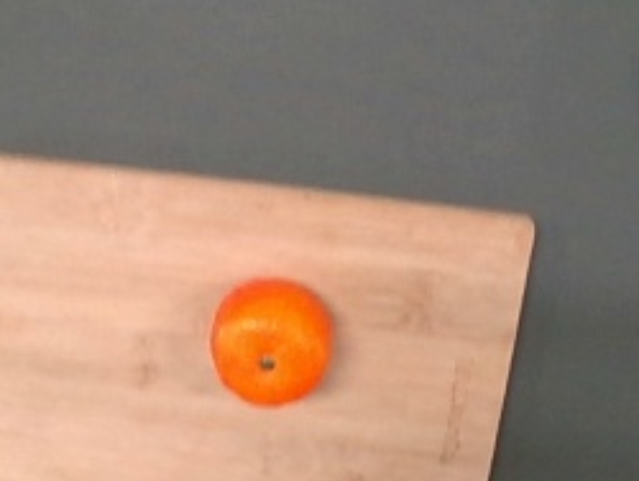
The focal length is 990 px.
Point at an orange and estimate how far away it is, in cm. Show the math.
Location: (272, 323)
Edges: (270, 280), (270, 405)
Apparent size = 405 - 280 = 125 px
Real size ~ 6.8 cm
Distance from the camera = focal length * real size / apparent size = 990 * 6.8 / 125 = 53.9 cm
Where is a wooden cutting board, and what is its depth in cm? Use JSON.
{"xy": [95, 425], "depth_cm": 60.7}
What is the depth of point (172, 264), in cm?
57.1
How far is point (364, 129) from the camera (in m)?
0.552
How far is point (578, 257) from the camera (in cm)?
56.6
